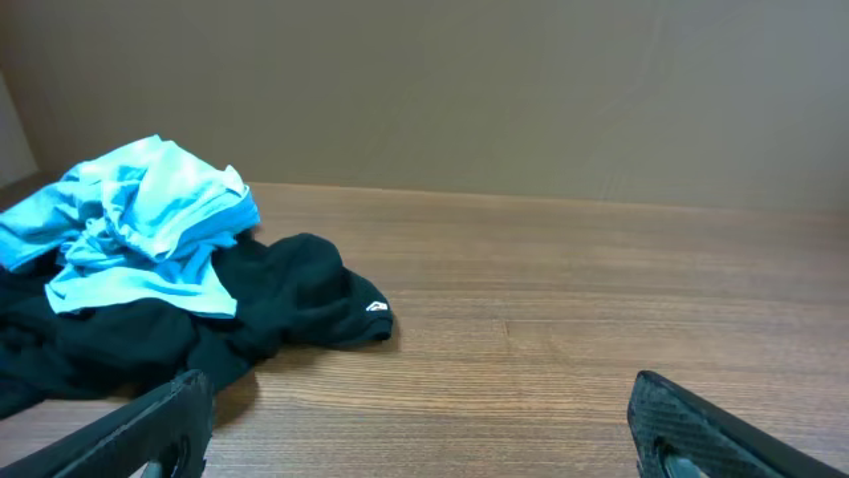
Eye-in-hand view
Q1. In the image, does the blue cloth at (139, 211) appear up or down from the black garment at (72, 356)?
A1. up

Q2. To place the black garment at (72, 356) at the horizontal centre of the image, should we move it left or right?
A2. right

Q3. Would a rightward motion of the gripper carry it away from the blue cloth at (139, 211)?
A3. yes

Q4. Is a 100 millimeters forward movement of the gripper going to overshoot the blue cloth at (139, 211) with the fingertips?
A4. no

